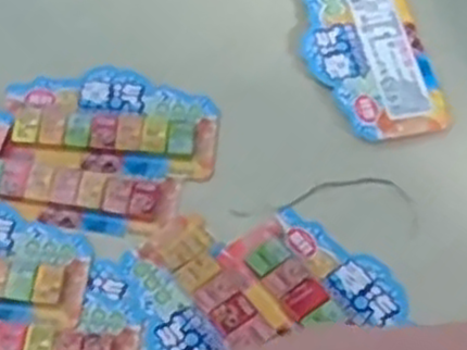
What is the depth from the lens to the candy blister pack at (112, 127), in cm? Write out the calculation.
Edge pixels: (6, 91), (217, 144)
Actual size across the view ~ 14.7 cm
Size in pixels = sqrt((217 - 6)**2 + (144 - 91)**2) = 218 px
Focal length ~ 820 px
Depth = focal length * actual size / size in pixels = 820 * 14.7 / 218 = 55.3 cm
